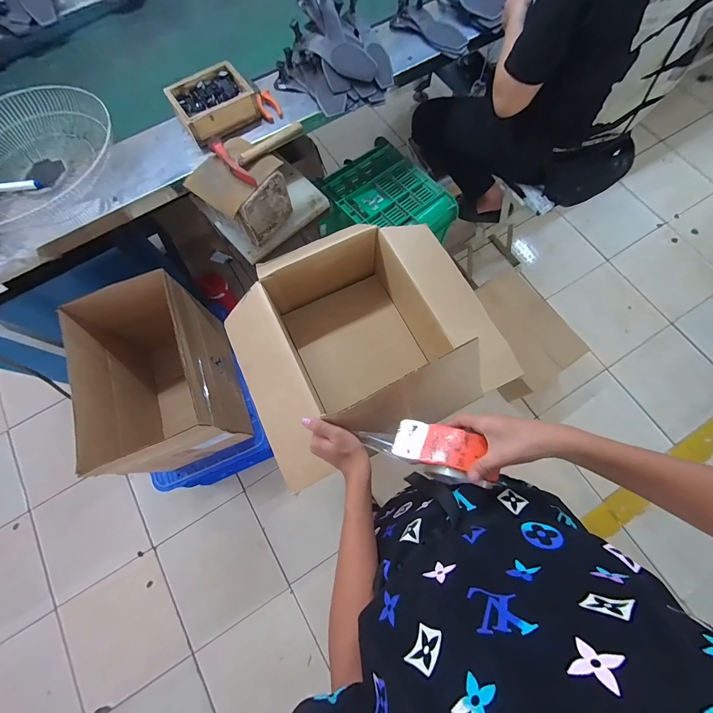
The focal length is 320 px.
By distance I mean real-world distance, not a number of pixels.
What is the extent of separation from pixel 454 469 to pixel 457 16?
1.254m

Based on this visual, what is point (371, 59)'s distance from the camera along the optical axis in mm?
835

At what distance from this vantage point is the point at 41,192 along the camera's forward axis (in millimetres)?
769

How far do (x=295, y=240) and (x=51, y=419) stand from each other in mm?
1340

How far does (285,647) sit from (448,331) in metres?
1.213

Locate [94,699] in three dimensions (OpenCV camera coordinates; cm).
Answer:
(-92.6, 121.2, 113.8)

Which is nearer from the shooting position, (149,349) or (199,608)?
(149,349)

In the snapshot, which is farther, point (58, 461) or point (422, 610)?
point (58, 461)

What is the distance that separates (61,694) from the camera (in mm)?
1115

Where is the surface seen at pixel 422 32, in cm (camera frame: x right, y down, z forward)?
(18.4, -90.6, 90.0)

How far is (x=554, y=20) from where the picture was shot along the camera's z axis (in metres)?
0.644

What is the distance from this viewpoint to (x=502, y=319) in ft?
4.244

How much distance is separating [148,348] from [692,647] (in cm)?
125.8

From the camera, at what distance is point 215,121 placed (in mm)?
771

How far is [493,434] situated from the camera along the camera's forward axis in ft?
1.360

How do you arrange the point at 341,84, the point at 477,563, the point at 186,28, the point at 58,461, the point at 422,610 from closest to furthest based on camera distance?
the point at 422,610
the point at 477,563
the point at 341,84
the point at 186,28
the point at 58,461

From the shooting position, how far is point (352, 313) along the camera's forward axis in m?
0.985

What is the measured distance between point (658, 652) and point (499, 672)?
0.299 ft

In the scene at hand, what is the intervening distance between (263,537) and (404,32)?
174.9 cm

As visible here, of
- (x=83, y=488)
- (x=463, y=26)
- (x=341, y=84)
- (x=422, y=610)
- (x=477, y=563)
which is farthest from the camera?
(x=83, y=488)

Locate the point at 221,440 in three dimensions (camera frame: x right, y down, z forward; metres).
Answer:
(-0.376, 0.234, 0.896)

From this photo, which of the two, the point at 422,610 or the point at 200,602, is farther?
the point at 200,602

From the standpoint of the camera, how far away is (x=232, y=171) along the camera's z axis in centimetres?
72.2
